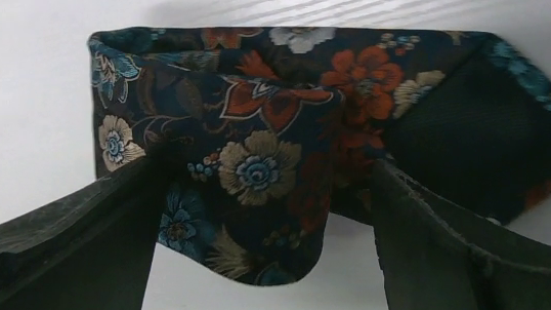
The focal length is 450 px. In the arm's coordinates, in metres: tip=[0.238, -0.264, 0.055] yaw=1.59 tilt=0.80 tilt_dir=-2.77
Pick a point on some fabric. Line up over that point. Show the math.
Fabric: pixel (270, 108)
Where the gripper would land: (264, 165)
Error right in the image: about 0.010 m
Error up in the image: about 0.022 m
Image right, in the arm's axes = (cos(yaw), sin(yaw)) = (cos(1.59), sin(1.59)) = (-0.019, 1.000)
Image up, in the arm's axes = (-sin(yaw), cos(yaw)) = (-1.000, -0.019)
Move = error right * image right + error up * image up = 0.010 * (-0.019, 1.000) + 0.022 * (-1.000, -0.019) = (-0.022, 0.010) m
Goal = tip + move = (0.238, -0.264) + (-0.022, 0.010) = (0.216, -0.254) m
Length of the move = sqrt((-0.022)^2 + 0.010^2) = 0.024 m
Lined up before moving (within 0.02 m)? 0.024 >= 0.02, so no
